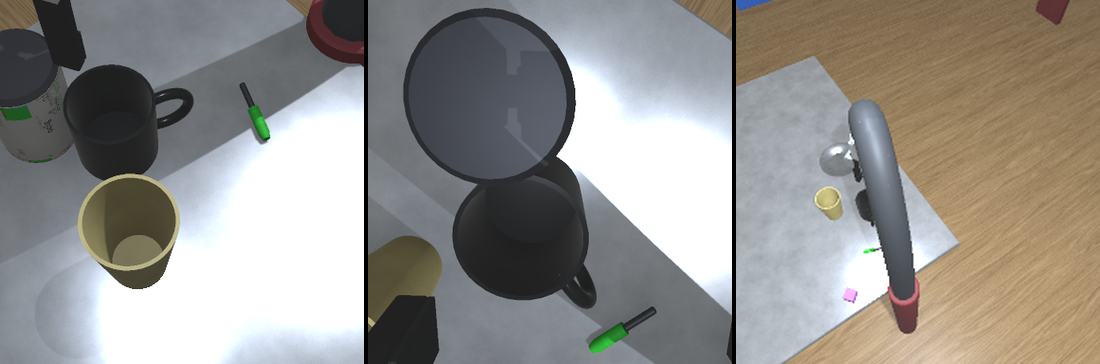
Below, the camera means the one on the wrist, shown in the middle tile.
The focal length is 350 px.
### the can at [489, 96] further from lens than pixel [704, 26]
no

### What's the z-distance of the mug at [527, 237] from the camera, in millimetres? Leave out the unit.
276

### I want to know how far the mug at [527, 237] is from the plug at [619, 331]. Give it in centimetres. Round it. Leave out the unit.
11

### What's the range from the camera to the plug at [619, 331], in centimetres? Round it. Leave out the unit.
29

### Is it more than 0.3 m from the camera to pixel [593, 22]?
no

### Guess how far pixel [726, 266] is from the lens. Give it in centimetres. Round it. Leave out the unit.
28

